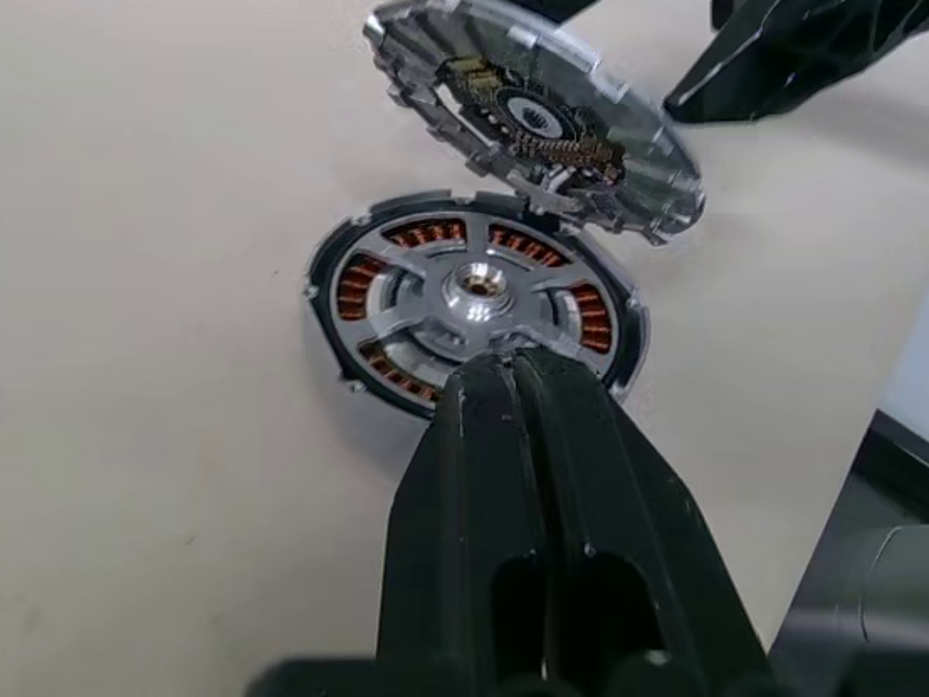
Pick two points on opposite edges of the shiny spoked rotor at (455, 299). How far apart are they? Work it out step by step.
Physical size ≈ 7.4 cm
Endpoints: (317, 315), (624, 281)
Apparent size = √((624 - 317)² + (315 - 281)²) = 309 px
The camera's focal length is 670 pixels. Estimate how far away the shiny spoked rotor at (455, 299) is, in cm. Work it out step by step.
Distance from the camera = focal length × physical size / apparent size = 670 × 7.4 / 309 = 16.0 cm
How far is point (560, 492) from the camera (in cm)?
6.6
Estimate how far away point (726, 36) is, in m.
0.13
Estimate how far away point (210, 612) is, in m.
0.13
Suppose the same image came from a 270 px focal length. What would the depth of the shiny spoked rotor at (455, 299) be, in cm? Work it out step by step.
Distance from the camera = focal length × physical size / apparent size = 270 × 7.4 / 309 = 6.5 cm
